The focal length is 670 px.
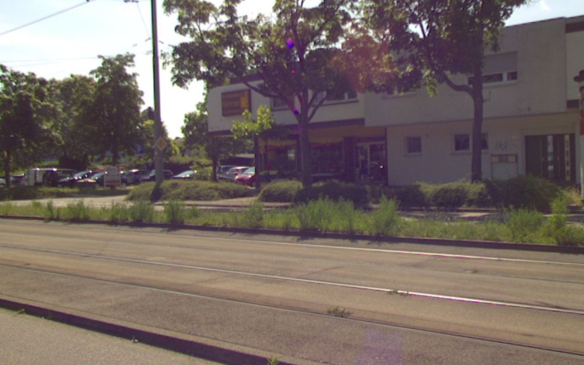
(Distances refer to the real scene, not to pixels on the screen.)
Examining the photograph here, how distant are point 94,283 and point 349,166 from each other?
28789 mm

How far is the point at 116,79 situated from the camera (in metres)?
47.4

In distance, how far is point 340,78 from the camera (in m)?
26.1

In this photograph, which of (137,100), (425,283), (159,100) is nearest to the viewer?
(425,283)

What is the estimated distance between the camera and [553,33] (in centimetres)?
2741

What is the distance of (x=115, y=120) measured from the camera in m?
47.6

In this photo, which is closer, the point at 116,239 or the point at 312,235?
the point at 312,235

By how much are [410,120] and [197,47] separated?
11179 millimetres

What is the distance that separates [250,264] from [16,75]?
42.7m

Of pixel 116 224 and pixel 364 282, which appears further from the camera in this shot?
pixel 116 224

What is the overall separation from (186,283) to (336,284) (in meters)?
1.99

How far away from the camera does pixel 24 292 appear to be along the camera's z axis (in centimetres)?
875

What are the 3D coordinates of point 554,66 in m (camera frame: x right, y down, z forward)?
(10.78, -4.64, 27.46)

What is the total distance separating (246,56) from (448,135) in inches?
444

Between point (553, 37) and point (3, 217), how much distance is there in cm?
2221

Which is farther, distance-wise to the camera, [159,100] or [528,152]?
[159,100]

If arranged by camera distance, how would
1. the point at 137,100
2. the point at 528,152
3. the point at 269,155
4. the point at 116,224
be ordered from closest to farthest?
the point at 116,224 → the point at 528,152 → the point at 269,155 → the point at 137,100

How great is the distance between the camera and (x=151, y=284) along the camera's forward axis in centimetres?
904

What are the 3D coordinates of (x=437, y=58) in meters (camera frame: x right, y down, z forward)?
(4.83, -4.02, 22.17)

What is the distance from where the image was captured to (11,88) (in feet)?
158

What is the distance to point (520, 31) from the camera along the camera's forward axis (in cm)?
2826

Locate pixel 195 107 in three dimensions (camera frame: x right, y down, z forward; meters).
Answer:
(-9.79, -7.43, 67.98)

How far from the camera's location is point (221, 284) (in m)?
8.69
